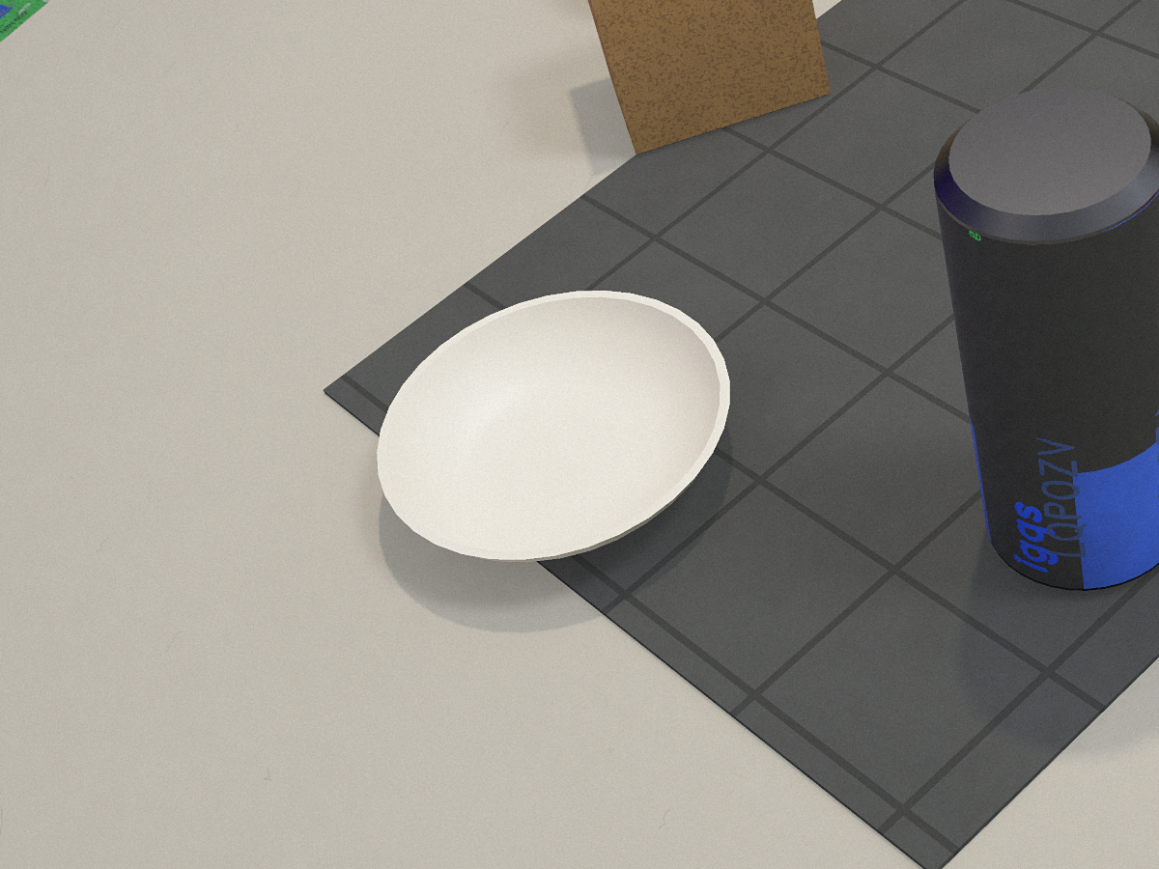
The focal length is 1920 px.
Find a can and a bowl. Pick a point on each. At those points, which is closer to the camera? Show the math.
Can: at (1060, 328), depth ≈ 44.3 cm
Bowl: at (553, 426), depth ≈ 60.5 cm
Compare the depths: 44.3 < 60.5
Closer to the camera: can
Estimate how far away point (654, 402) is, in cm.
60.0
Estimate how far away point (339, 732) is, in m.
0.550
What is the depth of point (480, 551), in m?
0.551
